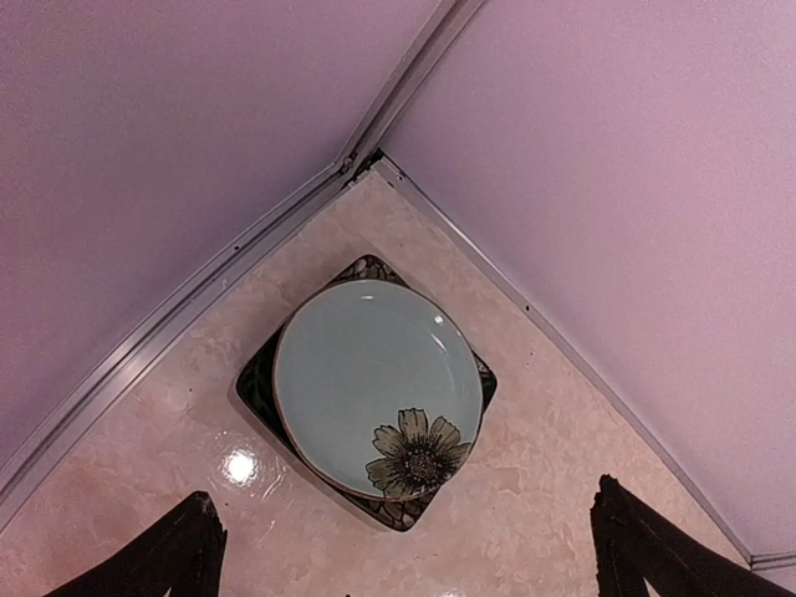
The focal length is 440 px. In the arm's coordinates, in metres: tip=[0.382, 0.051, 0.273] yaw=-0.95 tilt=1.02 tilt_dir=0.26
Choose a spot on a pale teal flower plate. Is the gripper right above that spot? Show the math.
Pale teal flower plate: pixel (374, 374)
Going straight down, the gripper lands at: (238, 503)
Error right in the image ≈ 0.108 m
Error up in the image ≈ 0.117 m
Image right, in the arm's axes = (cos(yaw), sin(yaw)) = (cos(-0.95), sin(-0.95)) = (0.582, -0.813)
Image up, in the arm's axes = (-sin(yaw), cos(yaw)) = (0.813, 0.582)
Move = error right · image right + error up · image up = 0.108 · (0.582, -0.813) + 0.117 · (0.813, 0.582) = (0.158, -0.020) m
Goal = tip + move = (0.382, 0.051) + (0.158, -0.020) = (0.540, 0.031) m
Distance to move = √(0.158² + (-0.020)²) = 0.159 m
Lined up (within 0.02 m)? 0.159 ≥ 0.02, so no
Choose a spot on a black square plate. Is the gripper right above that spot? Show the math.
Black square plate: pixel (255, 387)
Going straight down, the gripper lands at: (238, 503)
Error right in the image ≈ 0.004 m
Error up in the image ≈ 0.091 m
Image right, in the arm's axes = (cos(yaw), sin(yaw)) = (cos(-0.95), sin(-0.95)) = (0.582, -0.813)
Image up, in the arm's axes = (-sin(yaw), cos(yaw)) = (0.813, 0.582)
Move = error right · image right + error up · image up = 0.004 · (0.582, -0.813) + 0.091 · (0.813, 0.582) = (0.076, 0.050) m
Goal = tip + move = (0.382, 0.051) + (0.076, 0.050) = (0.458, 0.101) m
Distance to move = √(0.076² + 0.050²) = 0.091 m
Lined up (within 0.02 m)? 0.091 ≥ 0.02, so no
